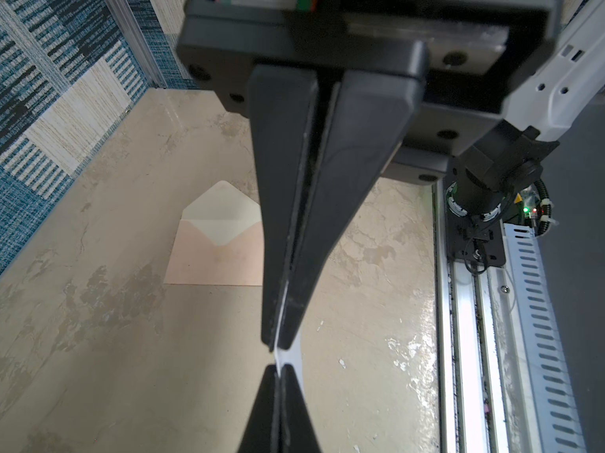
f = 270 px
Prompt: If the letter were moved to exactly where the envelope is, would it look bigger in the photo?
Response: No

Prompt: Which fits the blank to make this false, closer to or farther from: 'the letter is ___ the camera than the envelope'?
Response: Farther from

